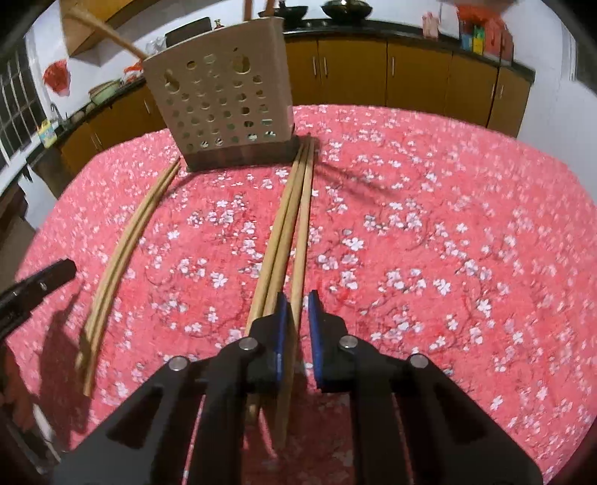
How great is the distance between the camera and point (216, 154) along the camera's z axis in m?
0.219

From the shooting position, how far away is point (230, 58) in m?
0.133

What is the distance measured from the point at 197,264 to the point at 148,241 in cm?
6.8

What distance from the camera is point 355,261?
0.144m

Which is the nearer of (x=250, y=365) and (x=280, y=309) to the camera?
(x=250, y=365)

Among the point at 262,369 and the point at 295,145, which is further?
the point at 295,145

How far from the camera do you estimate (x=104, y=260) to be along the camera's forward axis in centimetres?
17.1

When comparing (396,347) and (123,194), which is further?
(123,194)

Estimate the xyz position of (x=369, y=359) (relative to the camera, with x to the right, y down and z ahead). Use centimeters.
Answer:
(2.4, 3.9, 6.8)

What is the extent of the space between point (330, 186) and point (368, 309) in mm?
111

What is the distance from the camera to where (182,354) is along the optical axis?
0.382ft

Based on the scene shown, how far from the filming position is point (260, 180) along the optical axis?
0.207 meters

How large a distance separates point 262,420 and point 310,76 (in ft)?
4.560

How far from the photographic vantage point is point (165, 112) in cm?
17.5

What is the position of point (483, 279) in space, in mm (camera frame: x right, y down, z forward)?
(131, 25, 121)

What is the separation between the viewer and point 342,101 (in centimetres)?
114.3

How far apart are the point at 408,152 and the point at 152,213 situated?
280 millimetres

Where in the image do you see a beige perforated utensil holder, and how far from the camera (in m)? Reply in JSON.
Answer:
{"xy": [223, 100], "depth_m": 0.170}
